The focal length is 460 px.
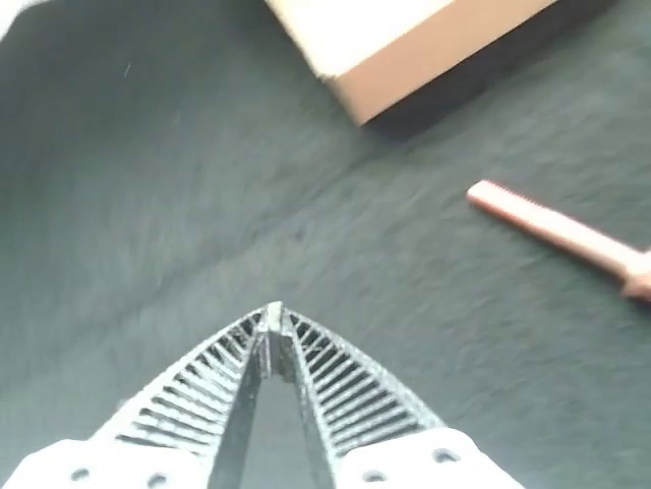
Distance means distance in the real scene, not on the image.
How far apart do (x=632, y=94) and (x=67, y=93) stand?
0.32m

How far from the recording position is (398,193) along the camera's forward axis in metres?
0.21

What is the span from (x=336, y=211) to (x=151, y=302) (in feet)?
0.33

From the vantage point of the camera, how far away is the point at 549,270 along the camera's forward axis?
0.18m

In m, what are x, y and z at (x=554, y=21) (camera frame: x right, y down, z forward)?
(0.112, -0.101, 0.216)

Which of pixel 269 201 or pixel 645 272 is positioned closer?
pixel 645 272

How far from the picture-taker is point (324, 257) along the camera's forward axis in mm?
210

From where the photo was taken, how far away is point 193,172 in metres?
0.25

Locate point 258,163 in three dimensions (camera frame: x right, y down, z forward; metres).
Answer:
(-0.029, -0.038, 0.238)

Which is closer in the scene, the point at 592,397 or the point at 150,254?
the point at 592,397

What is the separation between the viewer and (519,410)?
0.17m

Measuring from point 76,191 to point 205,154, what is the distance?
0.284ft

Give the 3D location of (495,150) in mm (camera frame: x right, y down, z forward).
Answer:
(79, -38, 203)

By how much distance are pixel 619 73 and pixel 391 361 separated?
0.15m

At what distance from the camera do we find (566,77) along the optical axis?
8.02 inches

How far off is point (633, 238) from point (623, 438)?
74 millimetres

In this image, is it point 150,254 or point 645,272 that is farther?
point 150,254

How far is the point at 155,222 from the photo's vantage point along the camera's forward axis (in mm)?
245

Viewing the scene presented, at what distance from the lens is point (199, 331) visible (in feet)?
0.71

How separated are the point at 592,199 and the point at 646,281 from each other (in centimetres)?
3.8

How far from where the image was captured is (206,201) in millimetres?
240
